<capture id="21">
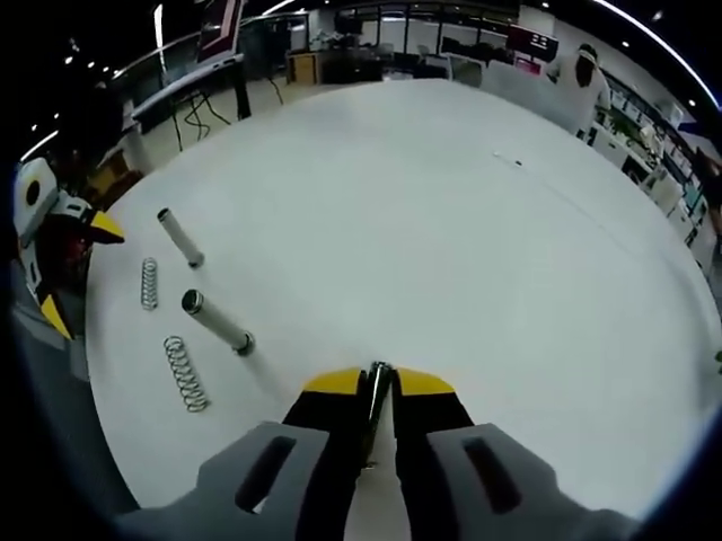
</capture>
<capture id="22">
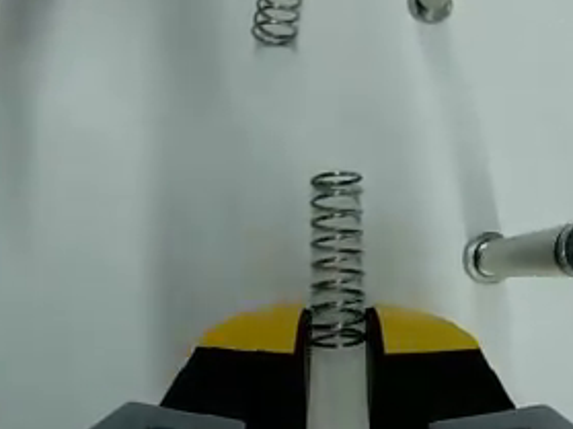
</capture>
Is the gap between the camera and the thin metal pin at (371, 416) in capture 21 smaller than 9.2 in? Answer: yep
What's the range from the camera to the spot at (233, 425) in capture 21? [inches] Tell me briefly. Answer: Approximately 3.9 in.
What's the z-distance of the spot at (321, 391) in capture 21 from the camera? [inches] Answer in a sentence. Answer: It's about 3.3 in away.
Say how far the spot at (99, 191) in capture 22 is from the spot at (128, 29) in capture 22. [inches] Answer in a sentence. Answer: I get 2.5 in.
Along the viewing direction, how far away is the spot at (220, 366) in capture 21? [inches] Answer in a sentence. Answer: The spot at (220, 366) in capture 21 sits about 4.8 in away.
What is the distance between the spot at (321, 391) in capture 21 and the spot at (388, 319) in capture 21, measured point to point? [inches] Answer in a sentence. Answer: I'd say 2.8 in.
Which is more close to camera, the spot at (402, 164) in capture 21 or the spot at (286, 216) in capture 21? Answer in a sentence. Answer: The spot at (286, 216) in capture 21 is the nearer one.
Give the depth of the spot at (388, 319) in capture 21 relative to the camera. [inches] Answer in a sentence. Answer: I'd say 5.7 in.
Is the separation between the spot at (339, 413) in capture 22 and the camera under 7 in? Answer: yep
